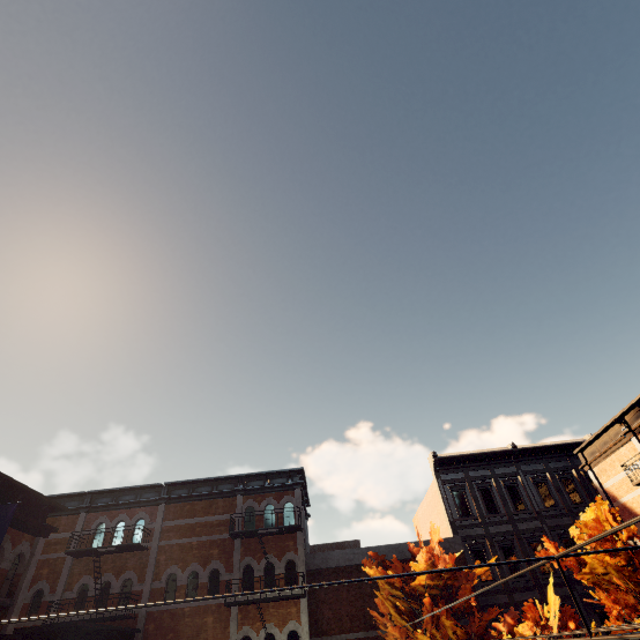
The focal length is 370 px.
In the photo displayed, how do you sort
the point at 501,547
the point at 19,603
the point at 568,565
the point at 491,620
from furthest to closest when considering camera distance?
the point at 501,547, the point at 491,620, the point at 568,565, the point at 19,603

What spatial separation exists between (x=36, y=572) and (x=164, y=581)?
627 cm

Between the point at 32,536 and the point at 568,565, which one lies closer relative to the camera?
the point at 32,536

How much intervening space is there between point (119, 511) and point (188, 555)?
453 centimetres

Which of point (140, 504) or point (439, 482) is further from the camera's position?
point (439, 482)

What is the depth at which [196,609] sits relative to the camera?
16476 millimetres

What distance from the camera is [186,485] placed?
19920 millimetres

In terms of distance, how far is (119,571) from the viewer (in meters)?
17.5

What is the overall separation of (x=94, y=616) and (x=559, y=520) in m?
23.9

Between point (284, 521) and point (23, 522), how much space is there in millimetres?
10949

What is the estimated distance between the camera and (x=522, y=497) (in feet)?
72.7

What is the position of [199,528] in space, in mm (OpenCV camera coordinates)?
(-6007, 10362, 18549)

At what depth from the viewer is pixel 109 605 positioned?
656 inches

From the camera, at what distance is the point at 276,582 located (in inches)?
669

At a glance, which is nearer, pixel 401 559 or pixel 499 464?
pixel 401 559

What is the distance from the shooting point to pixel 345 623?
17.9 meters

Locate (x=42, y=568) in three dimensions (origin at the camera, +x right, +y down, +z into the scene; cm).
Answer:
(-1316, 1180, 1767)

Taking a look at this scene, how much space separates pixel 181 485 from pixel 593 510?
61.1ft

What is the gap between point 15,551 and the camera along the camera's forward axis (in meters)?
11.6

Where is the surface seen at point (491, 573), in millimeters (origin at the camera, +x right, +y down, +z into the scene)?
(8960, 13302, 19816)

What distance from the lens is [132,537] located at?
18.5 meters

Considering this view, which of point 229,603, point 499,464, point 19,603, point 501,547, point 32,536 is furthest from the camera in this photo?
point 499,464

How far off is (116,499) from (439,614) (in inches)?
648
